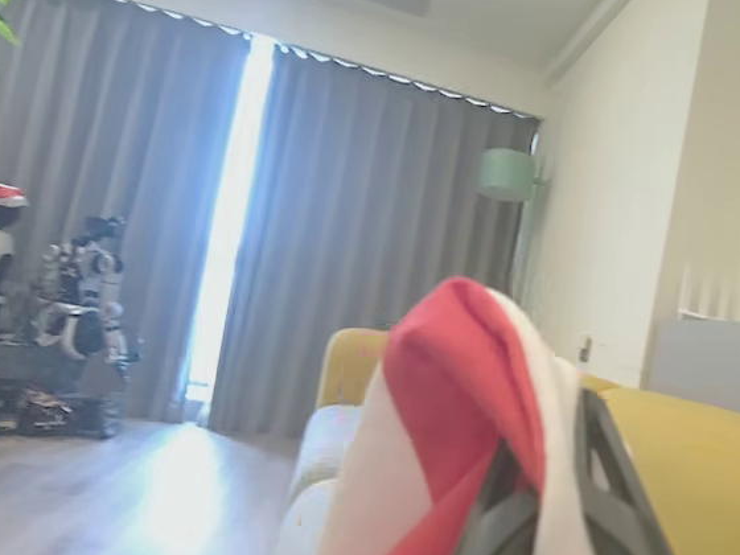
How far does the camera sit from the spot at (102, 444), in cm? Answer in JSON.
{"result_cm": 304.2}
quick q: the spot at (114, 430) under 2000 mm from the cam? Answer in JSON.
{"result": false}
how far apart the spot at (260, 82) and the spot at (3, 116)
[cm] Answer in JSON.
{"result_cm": 122.9}
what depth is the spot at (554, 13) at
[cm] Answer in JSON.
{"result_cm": 324.8}
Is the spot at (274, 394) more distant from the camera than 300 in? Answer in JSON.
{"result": false}
